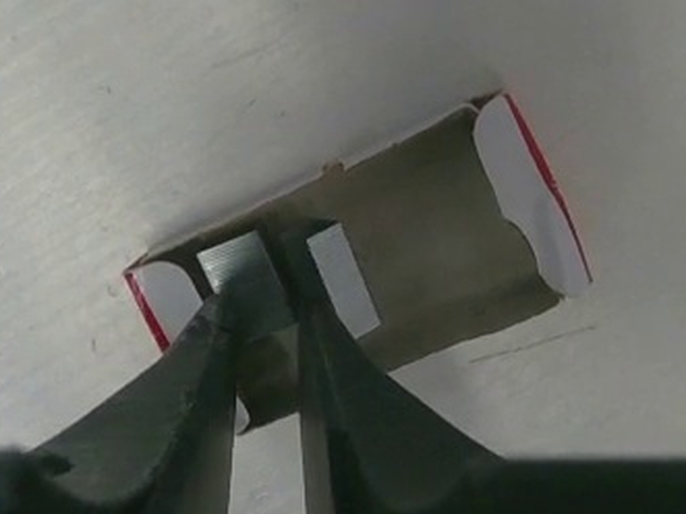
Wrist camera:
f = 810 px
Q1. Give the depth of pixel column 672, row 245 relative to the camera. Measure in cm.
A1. 15.2 cm

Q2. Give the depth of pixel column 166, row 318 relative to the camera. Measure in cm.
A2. 15.1 cm

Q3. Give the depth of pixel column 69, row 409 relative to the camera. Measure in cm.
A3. 16.5 cm

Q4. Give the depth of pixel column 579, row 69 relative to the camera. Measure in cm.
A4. 14.3 cm

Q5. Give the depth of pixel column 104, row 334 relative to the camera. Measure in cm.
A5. 16.0 cm

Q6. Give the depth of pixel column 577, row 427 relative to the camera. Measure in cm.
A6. 16.4 cm

